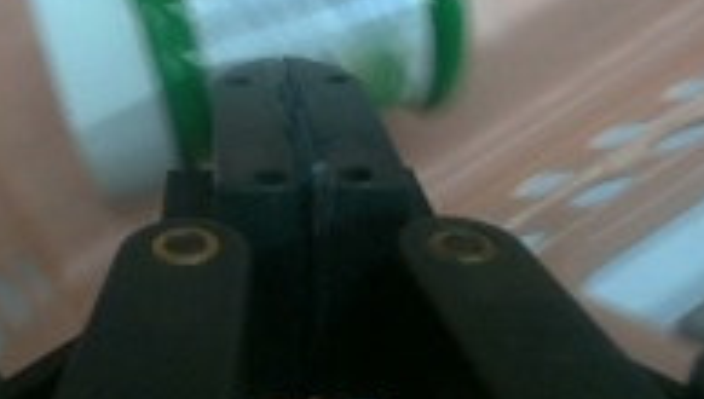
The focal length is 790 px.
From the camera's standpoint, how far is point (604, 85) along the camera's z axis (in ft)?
0.51

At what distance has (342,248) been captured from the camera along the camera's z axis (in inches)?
3.32

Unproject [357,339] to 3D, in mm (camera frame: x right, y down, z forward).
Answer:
(0, 15, 88)

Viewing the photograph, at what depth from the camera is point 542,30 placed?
152 millimetres

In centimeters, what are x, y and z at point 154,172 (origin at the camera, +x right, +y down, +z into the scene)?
(-3.0, -0.4, 11.5)

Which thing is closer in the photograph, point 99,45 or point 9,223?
point 99,45

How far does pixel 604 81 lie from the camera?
156mm

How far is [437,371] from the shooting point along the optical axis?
0.232 feet

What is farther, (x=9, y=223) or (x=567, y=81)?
(x=567, y=81)

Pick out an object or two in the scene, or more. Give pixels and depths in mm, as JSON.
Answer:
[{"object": "spool", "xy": [252, 16], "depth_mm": 109}]

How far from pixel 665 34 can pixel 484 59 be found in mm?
36

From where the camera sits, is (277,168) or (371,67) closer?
(277,168)

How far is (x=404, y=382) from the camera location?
80 mm

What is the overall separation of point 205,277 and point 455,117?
8.6 cm

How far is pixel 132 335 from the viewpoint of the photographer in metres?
0.06

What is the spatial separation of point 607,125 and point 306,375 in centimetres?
9.2

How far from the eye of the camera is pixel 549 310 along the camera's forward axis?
0.232 ft
